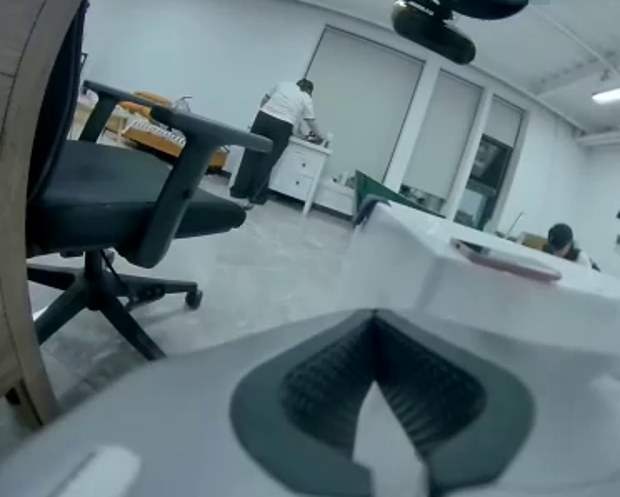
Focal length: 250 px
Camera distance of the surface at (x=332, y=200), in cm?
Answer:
approximately 313.5 cm
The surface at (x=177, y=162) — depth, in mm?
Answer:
approximately 387 mm
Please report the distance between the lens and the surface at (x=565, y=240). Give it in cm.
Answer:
approximately 111.0 cm
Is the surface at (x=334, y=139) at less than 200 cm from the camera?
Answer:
no
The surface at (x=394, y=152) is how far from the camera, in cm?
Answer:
approximately 298.8 cm
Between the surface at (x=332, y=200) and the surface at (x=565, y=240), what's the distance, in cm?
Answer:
approximately 250.0 cm
